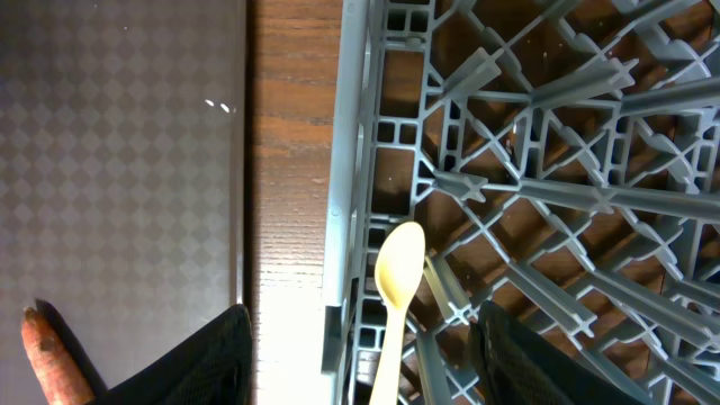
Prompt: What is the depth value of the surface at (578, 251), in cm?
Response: 22.6

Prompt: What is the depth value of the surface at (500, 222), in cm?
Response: 24.2

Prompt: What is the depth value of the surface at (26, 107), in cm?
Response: 25.2

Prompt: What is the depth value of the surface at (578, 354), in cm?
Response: 23.8

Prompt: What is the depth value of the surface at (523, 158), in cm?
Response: 21.9

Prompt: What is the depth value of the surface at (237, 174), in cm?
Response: 24.8

